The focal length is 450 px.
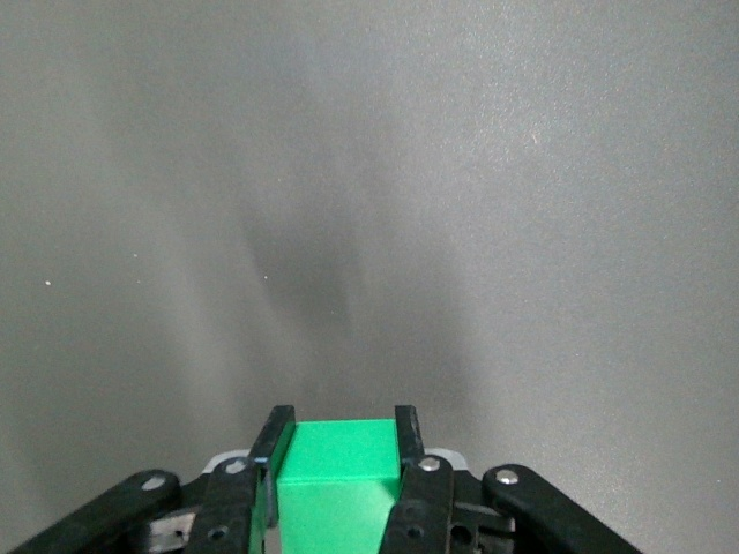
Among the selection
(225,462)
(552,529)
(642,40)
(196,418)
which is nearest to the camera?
(552,529)

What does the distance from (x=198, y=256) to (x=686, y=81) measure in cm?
23.8

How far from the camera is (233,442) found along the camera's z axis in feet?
0.79

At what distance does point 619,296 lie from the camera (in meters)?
0.21

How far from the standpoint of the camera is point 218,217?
224 mm

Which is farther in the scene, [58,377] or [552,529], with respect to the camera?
[58,377]

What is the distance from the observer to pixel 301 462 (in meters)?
0.13

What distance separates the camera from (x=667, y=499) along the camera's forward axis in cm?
21.8

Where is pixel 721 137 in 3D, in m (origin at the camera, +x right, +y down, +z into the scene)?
(0.150, -0.062, 0.192)

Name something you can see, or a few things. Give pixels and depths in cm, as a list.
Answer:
- green cube [337,472]: 12.3 cm

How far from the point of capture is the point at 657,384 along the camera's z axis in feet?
0.69

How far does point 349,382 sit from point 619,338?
132 mm

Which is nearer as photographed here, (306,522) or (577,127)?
(306,522)

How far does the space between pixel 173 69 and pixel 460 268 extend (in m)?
0.17

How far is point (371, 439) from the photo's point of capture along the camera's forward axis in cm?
13.8

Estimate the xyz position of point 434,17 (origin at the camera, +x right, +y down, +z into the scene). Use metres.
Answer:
(0.027, -0.118, 0.198)

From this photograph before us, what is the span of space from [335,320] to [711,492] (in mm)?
201

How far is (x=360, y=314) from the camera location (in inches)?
8.77
